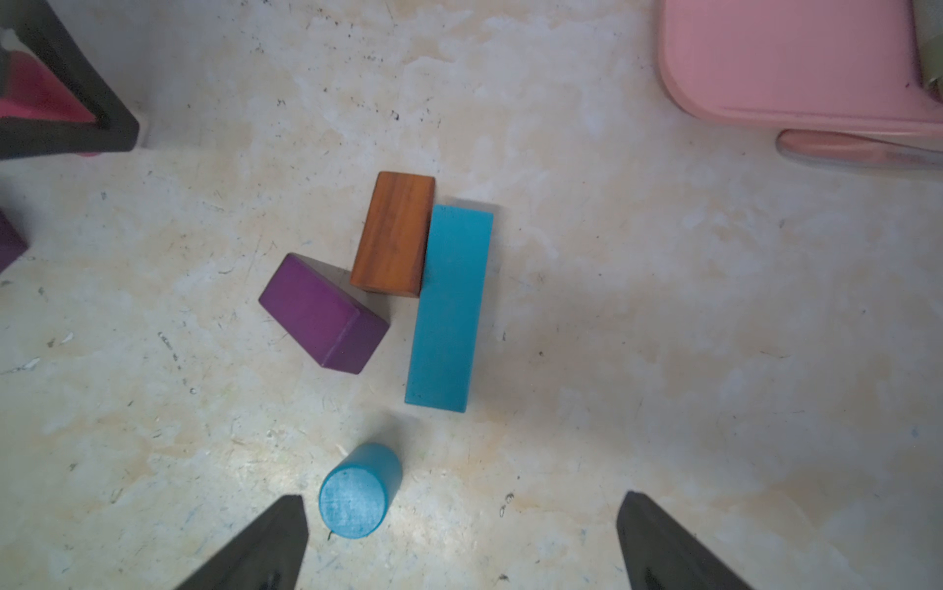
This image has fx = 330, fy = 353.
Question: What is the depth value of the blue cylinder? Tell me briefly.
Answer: Approximately 13.7 centimetres.

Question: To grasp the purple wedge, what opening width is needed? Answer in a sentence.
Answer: It measures about 3.1 centimetres.

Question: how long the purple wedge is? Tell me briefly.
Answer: Somewhere around 6.1 centimetres.

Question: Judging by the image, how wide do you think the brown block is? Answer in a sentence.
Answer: It measures about 3.1 centimetres.

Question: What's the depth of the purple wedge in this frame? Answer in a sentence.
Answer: Its depth is about 15.2 centimetres.

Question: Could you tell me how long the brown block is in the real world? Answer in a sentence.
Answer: My estimate is 6.0 centimetres.

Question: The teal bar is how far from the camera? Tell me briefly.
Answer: 15.6 centimetres.

